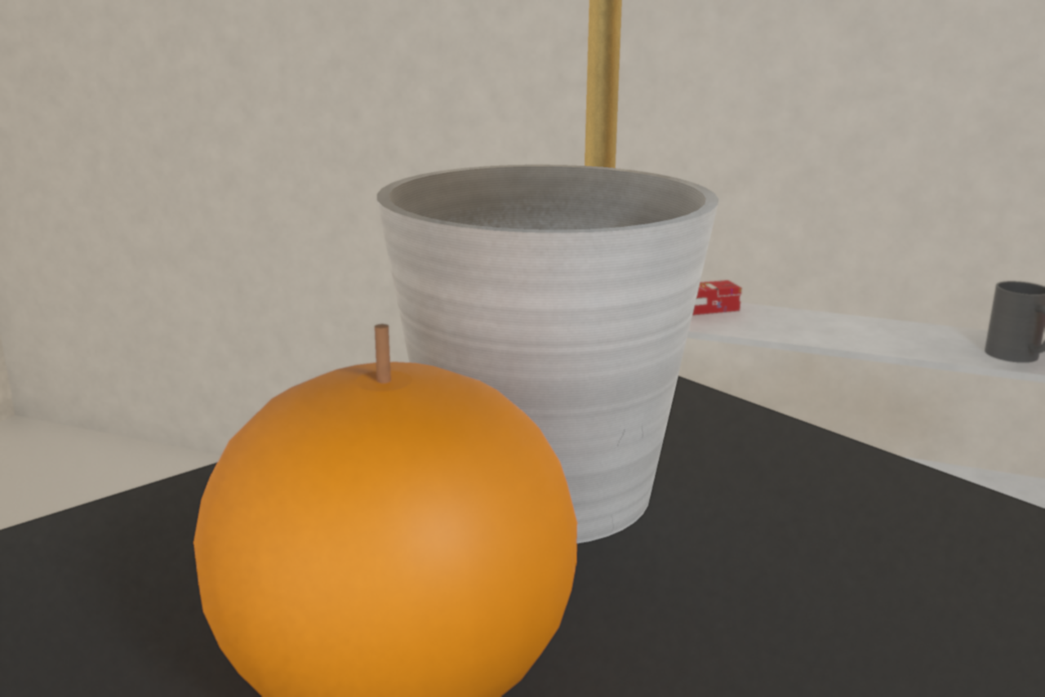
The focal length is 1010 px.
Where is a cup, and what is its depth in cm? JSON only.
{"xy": [558, 306], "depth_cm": 21.8}
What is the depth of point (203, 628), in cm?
21.7
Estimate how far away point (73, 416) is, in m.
3.480
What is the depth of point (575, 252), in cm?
21.3
